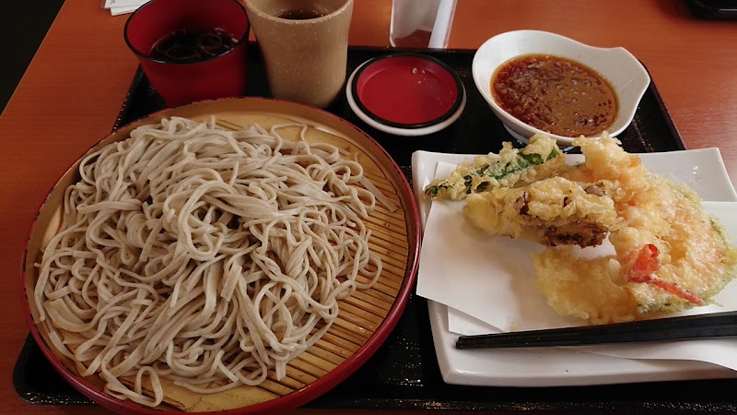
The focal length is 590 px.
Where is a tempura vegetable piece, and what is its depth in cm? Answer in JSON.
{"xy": [546, 212], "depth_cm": 33.6}
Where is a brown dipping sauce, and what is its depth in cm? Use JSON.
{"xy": [555, 95], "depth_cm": 45.0}
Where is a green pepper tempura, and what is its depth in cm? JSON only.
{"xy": [500, 170], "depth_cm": 38.3}
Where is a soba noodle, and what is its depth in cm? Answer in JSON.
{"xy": [203, 256], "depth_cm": 32.4}
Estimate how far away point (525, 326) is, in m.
0.33
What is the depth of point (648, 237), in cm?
33.1
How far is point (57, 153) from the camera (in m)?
0.44
